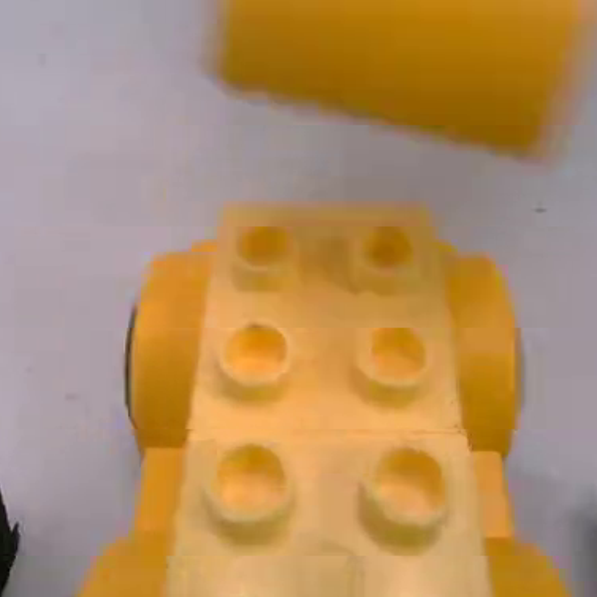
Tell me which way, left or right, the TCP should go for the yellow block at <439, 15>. Right.
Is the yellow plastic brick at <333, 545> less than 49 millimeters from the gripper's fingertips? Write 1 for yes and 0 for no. 1
